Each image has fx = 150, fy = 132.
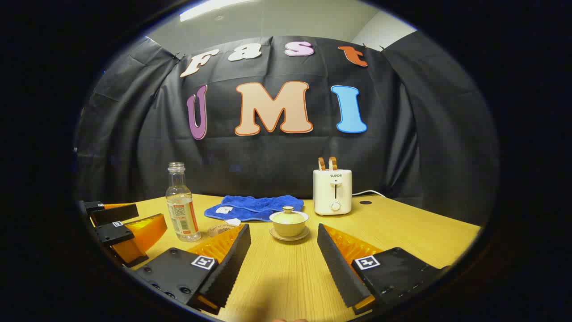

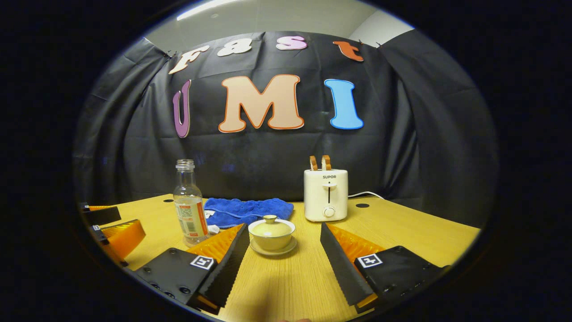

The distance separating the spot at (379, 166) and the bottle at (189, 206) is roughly 74.9 cm.
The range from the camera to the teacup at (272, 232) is 23.1 cm.
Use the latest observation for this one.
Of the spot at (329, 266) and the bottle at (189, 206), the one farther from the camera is the bottle at (189, 206).
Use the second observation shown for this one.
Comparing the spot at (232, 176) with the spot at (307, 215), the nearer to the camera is the spot at (307, 215).
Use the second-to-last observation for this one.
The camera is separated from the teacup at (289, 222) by 28.9 cm.
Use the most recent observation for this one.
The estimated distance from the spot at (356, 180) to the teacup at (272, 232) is 53.0 cm.
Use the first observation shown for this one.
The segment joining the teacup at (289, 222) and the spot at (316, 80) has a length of 78.6 cm.
